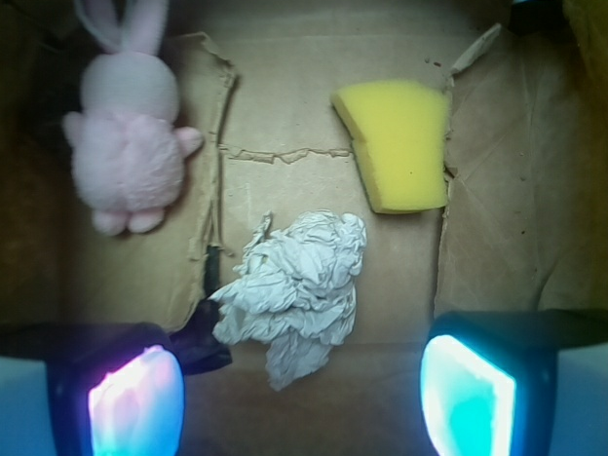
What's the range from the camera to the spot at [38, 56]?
13.5 cm
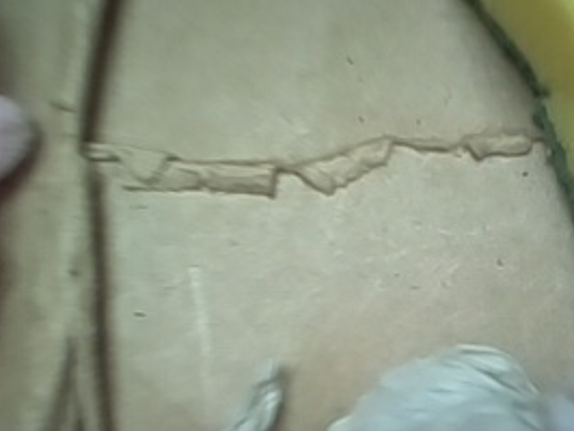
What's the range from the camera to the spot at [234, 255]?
10.1 cm
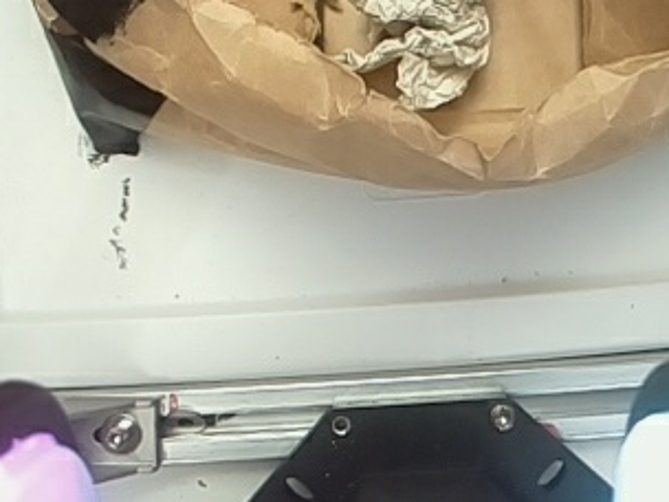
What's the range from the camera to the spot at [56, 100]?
29.0 cm
